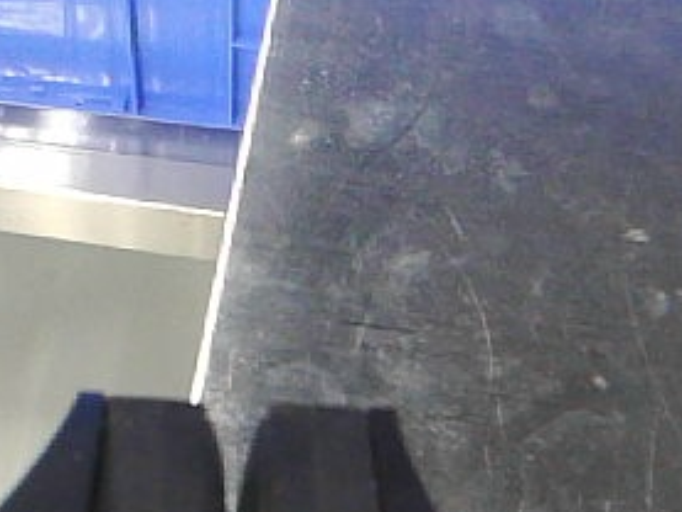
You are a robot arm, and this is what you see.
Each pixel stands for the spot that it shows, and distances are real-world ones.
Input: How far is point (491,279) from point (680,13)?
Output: 10.1 centimeters
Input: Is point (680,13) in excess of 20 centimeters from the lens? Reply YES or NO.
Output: YES
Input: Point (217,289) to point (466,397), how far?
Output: 6.0 centimeters
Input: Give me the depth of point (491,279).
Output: 28.9 centimeters
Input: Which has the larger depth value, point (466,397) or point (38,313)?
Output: Point (38,313)
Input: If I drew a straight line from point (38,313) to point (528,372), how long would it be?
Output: 98.8 centimeters
